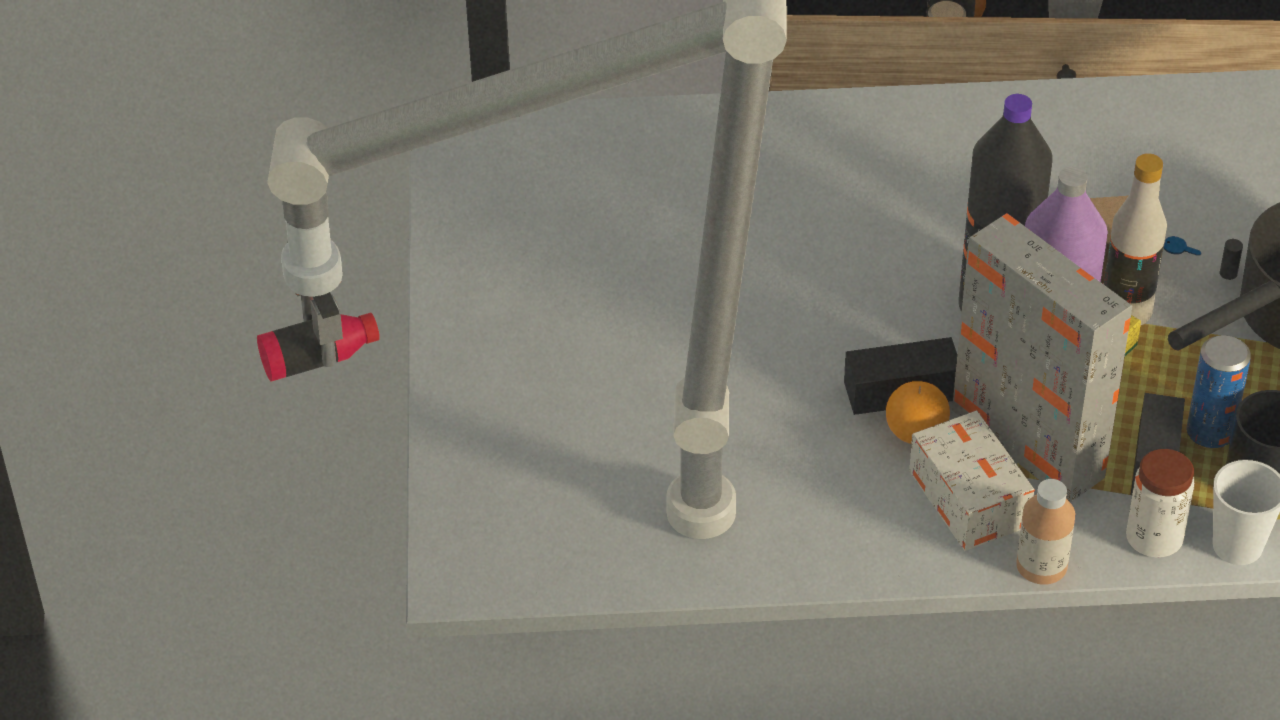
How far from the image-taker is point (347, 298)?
14.266 feet

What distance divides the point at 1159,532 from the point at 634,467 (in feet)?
1.885

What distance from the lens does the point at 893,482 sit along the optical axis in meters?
3.184

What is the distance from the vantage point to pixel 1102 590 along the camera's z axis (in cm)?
308.0

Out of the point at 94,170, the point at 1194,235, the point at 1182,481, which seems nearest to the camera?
the point at 1182,481

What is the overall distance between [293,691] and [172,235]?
0.900 m

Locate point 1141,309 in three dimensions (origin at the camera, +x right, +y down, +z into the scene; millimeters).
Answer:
(573, -58, 3317)

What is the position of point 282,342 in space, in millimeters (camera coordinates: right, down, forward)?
(-362, -18, 2939)

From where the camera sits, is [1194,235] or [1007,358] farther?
[1194,235]

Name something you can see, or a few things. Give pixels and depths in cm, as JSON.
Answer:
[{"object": "bottle", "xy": [306, 347], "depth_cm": 294.3}]

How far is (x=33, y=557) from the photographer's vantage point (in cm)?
401.7

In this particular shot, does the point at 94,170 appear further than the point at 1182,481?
Yes

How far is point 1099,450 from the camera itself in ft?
10.273

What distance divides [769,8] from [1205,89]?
3.818ft

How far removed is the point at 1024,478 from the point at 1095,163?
0.577 metres

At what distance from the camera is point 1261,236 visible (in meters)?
3.351

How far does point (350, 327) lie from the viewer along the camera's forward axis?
2.961 metres

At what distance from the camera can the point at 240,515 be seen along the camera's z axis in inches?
159.97
